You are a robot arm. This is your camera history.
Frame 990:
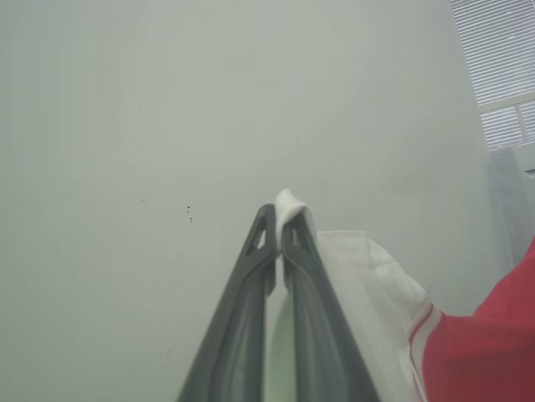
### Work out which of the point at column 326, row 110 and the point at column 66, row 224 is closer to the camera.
point at column 66, row 224

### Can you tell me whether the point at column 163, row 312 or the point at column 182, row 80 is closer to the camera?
point at column 163, row 312

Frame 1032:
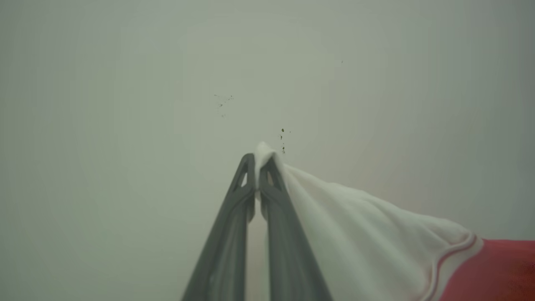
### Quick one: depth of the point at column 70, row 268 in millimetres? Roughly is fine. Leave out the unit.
223

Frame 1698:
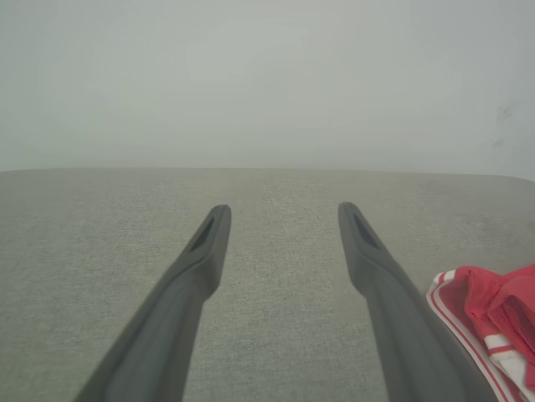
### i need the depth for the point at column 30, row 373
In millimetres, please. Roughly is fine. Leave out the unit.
182

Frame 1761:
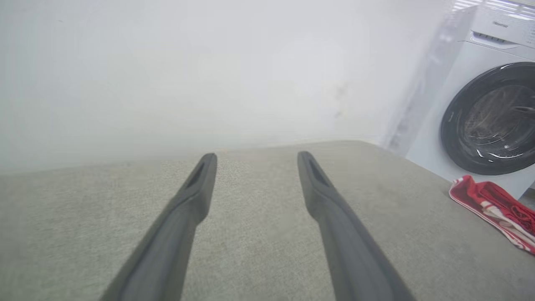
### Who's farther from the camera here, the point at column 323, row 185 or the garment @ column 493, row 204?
garment @ column 493, row 204

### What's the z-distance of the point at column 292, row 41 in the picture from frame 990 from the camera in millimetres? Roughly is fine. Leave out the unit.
758

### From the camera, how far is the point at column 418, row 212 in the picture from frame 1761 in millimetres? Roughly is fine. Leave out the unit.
287

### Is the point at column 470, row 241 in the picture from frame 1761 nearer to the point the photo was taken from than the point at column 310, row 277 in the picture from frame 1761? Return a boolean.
false

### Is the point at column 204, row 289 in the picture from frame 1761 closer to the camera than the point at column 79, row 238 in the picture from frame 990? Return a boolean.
true

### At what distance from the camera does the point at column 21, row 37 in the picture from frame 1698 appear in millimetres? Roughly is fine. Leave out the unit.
484

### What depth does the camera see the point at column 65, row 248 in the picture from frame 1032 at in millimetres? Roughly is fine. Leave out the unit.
227

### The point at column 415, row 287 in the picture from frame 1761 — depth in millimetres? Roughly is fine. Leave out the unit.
186

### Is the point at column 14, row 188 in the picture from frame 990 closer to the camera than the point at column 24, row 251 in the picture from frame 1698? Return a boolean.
false

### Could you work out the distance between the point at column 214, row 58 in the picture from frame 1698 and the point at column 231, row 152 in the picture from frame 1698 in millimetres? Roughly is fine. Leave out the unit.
195

